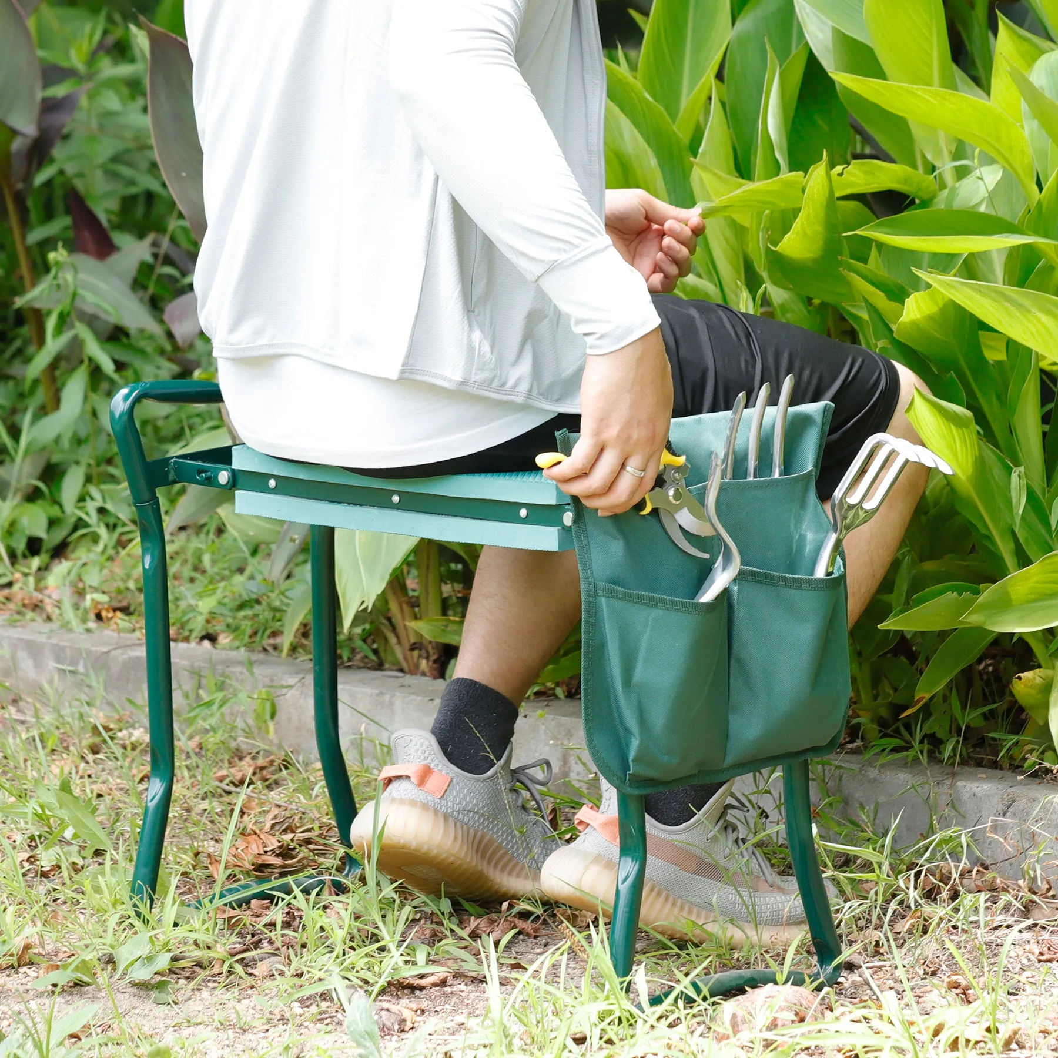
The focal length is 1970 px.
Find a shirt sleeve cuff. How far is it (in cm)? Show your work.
Pixel: (601, 297)
Endpoints: (564, 259), (641, 337)
Size in the image = sqrt((641 - 564)**2 + (337 - 259)**2) = 110 px
Actual size ~ 9.3 cm
Depth = focal length * actual size / size in the image = 1970 * 9.3 / 110 = 166.6 cm
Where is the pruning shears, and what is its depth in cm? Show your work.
Pixel: (666, 499)
Endpoints: (543, 453), (714, 529)
Size in the image = sqrt((714 - 543)**2 + (529 - 453)**2) = 187 px
Actual size ~ 16.7 cm
Depth = focal length * actual size / size in the image = 1970 * 16.7 / 187 = 175.9 cm
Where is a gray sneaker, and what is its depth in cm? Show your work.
Pixel: (682, 876)
Endpoints: (552, 853), (800, 901)
Size in the image = sqrt((800 - 552)**2 + (901 - 853)**2) = 253 px
Actual size ~ 25.4 cm
Depth = focal length * actual size / size in the image = 1970 * 25.4 / 253 = 197.8 cm
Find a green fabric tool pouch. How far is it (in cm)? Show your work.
Pixel: (723, 645)
Endpoints: (669, 785), (773, 411)
Size in the image = sqrt((773 - 669)**2 + (785 - 411)**2) = 388 px
Actual size ~ 35.4 cm
Depth = focal length * actual size / size in the image = 1970 * 35.4 / 388 = 179.7 cm
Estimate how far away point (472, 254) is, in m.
1.80
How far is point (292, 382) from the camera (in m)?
1.85
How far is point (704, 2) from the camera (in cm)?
253.4
